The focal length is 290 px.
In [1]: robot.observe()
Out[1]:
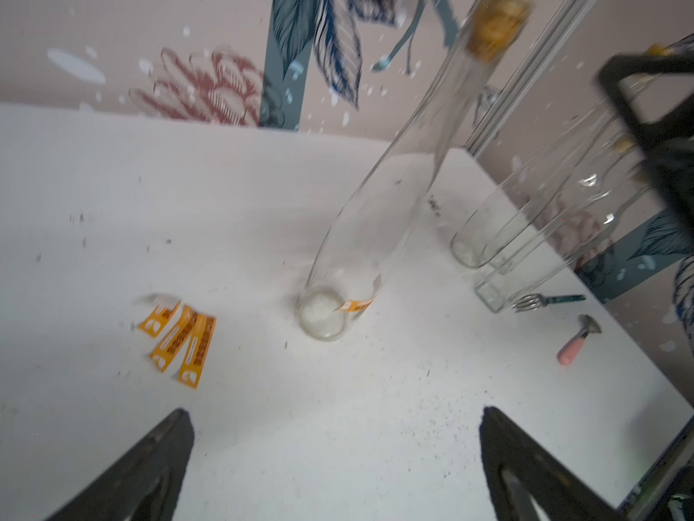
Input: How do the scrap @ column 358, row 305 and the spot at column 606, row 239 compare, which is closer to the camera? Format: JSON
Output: {"estimate": "scrap @ column 358, row 305"}
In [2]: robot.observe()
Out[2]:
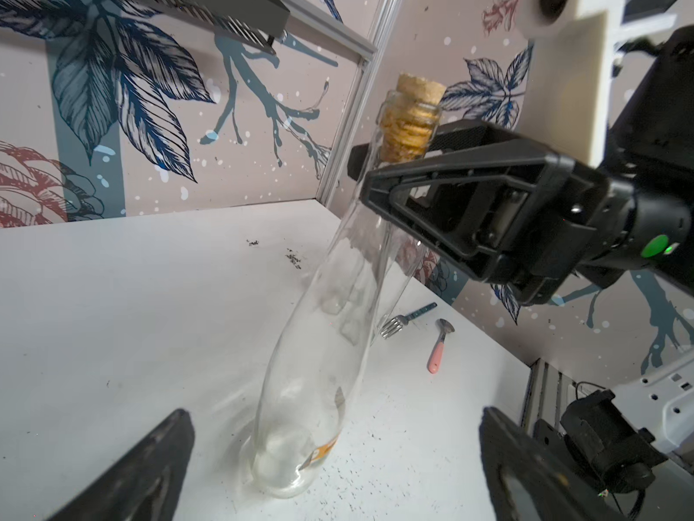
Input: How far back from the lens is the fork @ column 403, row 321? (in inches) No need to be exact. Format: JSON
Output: {"estimate_in": 23}
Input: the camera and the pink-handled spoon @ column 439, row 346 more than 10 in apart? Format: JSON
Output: {"estimate": true}
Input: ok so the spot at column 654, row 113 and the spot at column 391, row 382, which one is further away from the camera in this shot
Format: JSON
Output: {"estimate": "spot at column 391, row 382"}
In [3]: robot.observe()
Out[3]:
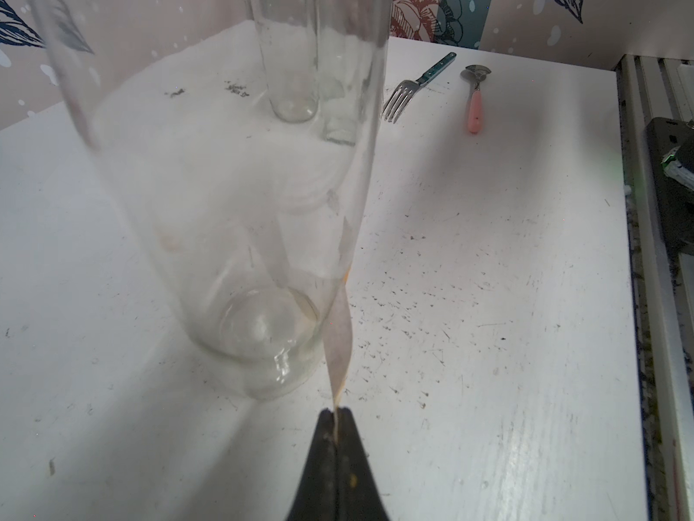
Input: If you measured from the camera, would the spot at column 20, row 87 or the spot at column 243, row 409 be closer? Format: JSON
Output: {"estimate": "spot at column 243, row 409"}
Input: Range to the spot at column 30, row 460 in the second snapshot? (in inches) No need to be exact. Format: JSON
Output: {"estimate_in": 10}
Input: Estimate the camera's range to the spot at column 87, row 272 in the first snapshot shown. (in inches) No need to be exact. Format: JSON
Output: {"estimate_in": 12}
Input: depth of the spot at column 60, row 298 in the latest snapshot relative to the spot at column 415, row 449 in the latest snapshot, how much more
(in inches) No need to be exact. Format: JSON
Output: {"estimate_in": 2}
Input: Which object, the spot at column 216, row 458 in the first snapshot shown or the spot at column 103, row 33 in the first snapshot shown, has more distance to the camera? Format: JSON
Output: {"estimate": "spot at column 103, row 33 in the first snapshot shown"}
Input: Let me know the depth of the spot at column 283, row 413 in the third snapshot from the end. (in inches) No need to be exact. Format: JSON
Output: {"estimate_in": 12}
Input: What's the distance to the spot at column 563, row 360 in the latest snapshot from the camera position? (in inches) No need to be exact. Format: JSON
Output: {"estimate_in": 8}
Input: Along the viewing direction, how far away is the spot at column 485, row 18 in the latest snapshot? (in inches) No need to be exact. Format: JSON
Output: {"estimate_in": 21}
